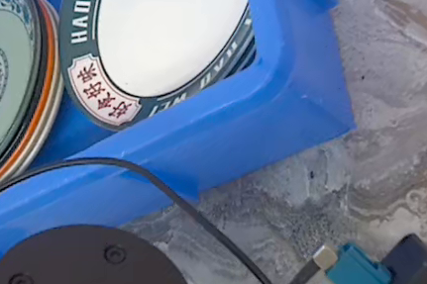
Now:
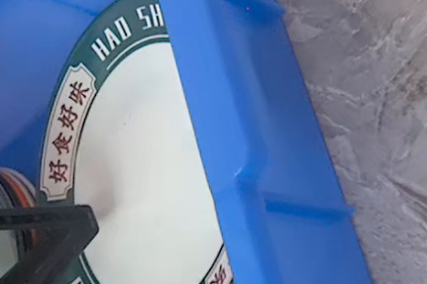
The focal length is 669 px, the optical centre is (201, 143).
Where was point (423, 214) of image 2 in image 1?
[390, 13]
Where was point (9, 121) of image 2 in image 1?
out of view
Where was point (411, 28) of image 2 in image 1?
out of view
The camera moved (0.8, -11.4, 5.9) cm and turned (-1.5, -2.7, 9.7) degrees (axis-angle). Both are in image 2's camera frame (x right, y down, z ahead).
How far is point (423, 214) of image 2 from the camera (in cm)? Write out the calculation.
In image 1: (390, 13)
Lens distortion: small, but non-square pixels can throw off triangulation
Estimated depth ≈ 27.4 cm
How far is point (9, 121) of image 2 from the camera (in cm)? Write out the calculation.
In image 1: out of view, so can't triangulate
Estimated depth ≈ 45.7 cm
